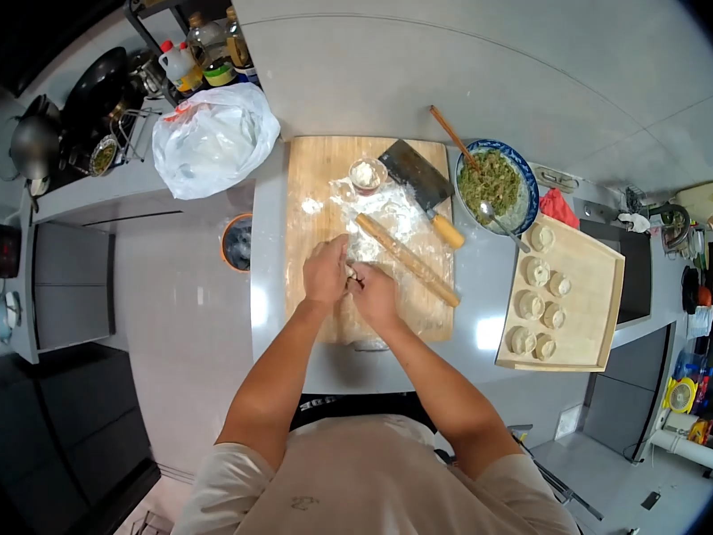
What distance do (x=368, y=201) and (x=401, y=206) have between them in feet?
0.232

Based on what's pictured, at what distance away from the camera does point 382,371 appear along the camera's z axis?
57.7 cm

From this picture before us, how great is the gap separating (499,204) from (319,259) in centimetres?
44.8

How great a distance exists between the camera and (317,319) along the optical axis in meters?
0.473

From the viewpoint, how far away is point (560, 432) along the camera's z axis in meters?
1.443

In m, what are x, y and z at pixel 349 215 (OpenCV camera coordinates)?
(-0.016, -0.108, 0.566)

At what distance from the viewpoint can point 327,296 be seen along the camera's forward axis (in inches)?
19.47

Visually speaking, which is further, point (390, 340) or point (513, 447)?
point (390, 340)

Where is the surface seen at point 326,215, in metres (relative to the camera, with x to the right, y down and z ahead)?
(-0.063, -0.109, 0.565)

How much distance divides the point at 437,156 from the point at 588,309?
674 millimetres

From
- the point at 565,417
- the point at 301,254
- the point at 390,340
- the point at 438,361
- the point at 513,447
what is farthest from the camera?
the point at 565,417

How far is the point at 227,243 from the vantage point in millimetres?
1090

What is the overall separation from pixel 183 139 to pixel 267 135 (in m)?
0.212

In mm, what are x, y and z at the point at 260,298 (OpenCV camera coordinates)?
(-208, 67, 567)

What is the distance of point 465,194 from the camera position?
0.582m

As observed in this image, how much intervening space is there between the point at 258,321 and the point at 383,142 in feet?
1.609

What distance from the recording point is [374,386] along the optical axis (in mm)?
581

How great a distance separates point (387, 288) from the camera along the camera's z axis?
48.6cm

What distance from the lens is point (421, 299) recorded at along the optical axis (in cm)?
56.4

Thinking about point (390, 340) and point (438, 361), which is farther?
point (390, 340)

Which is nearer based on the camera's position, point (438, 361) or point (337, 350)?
point (438, 361)

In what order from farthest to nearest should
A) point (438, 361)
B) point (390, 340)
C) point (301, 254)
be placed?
1. point (301, 254)
2. point (390, 340)
3. point (438, 361)

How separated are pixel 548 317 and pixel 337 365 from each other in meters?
0.557
